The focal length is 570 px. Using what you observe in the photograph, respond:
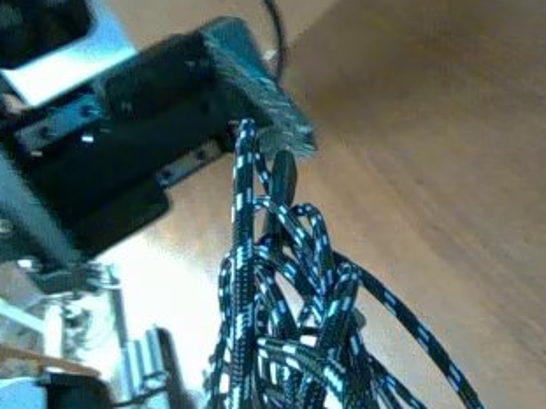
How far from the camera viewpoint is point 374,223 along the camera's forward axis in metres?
0.599

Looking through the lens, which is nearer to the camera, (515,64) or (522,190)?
(522,190)

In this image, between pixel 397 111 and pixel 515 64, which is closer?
pixel 515 64

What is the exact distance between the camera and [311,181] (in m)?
0.711

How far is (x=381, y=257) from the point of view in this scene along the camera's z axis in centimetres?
56.5

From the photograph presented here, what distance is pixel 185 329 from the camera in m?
0.697

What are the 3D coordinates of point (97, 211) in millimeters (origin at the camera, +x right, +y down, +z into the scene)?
(-80, 4, 268)

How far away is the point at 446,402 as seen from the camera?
0.433 m

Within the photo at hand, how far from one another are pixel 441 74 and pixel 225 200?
334 mm

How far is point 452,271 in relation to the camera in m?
0.503

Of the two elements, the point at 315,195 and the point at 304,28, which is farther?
the point at 304,28

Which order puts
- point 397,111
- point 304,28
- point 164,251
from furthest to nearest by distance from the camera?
point 304,28, point 164,251, point 397,111

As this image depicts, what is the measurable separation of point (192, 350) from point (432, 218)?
31.7 cm

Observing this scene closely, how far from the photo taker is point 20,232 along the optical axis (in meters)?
0.234

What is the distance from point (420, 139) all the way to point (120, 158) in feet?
1.428

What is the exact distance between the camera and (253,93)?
235 millimetres

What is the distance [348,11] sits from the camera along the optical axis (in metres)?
0.900

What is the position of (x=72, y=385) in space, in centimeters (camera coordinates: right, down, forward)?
(-17.2, 15.7, 49.4)

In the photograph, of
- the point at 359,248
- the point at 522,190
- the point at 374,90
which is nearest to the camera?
the point at 522,190

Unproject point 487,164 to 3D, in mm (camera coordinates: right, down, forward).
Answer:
(210, -39, 548)

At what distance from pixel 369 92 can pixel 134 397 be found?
1.544 ft

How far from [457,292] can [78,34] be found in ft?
1.226

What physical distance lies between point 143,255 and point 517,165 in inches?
21.86
